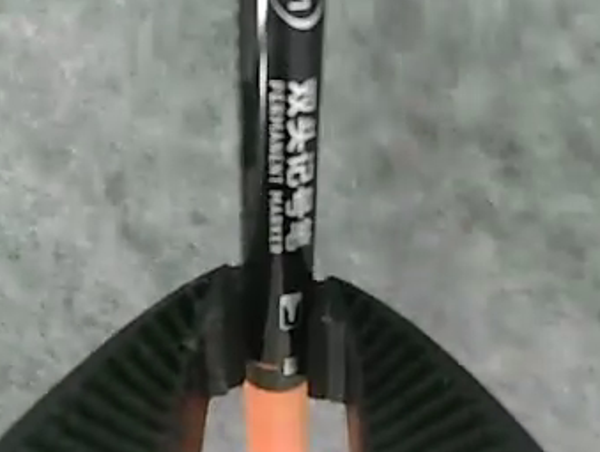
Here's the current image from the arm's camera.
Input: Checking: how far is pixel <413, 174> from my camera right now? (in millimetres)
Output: Approximately 147 mm.
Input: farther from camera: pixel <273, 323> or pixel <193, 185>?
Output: Pixel <193, 185>.
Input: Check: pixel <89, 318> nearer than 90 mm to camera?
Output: No.
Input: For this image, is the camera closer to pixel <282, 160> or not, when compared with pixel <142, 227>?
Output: Yes.
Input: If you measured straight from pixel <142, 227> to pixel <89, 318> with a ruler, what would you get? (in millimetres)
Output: Approximately 28 mm.
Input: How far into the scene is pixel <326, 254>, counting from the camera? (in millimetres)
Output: Approximately 160 mm.
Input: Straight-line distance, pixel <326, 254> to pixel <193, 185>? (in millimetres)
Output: Approximately 30 mm.
